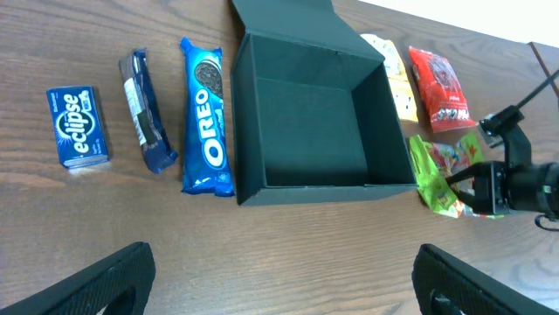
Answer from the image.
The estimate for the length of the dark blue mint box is 0.08 metres.
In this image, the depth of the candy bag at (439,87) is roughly 0.51 metres.
